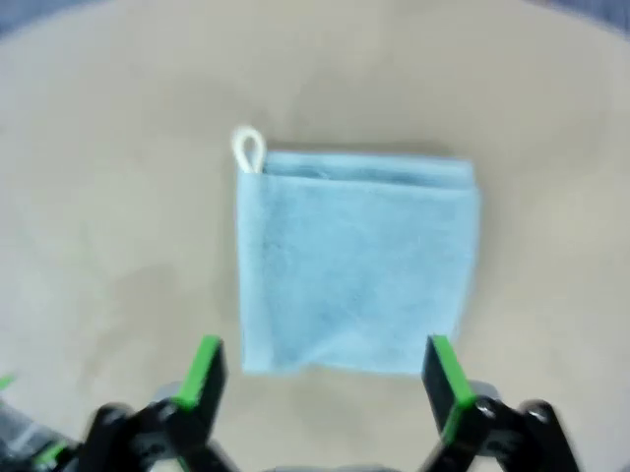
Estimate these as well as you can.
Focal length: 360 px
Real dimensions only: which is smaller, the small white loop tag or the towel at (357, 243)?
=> small white loop tag
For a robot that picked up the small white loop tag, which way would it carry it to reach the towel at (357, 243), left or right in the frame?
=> right
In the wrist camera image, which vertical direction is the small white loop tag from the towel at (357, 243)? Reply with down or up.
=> up
